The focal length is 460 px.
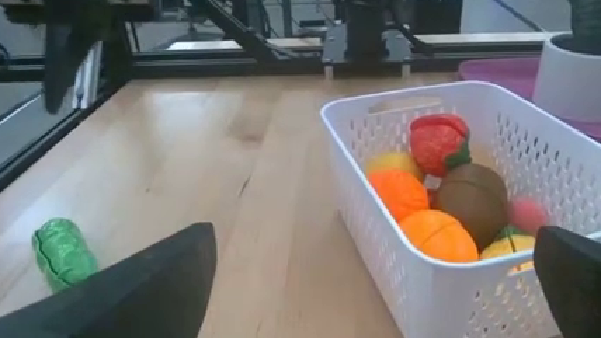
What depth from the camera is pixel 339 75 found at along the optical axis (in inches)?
25.08

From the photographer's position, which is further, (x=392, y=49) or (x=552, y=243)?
(x=392, y=49)

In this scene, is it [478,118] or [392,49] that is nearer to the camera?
[478,118]

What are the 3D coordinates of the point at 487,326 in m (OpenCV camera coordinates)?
(0.094, 0.079, 0.222)

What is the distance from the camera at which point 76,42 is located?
12.53 inches

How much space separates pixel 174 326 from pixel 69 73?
0.281 meters

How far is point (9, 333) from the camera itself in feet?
0.207

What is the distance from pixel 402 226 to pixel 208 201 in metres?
0.188

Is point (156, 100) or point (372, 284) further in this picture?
point (156, 100)

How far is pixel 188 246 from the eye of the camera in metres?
0.095

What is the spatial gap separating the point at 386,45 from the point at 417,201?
1.310ft

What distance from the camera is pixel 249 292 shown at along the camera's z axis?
30.4 cm

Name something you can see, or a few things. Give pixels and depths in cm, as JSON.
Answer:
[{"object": "white tupperware", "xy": [473, 296], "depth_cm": 20.6}]

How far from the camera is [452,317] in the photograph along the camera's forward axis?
21.3 centimetres

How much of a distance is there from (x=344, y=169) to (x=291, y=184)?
12.5 centimetres

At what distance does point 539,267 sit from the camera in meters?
0.103

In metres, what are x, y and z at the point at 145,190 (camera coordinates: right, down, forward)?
(-0.139, 0.019, 0.422)

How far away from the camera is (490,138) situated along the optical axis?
354mm
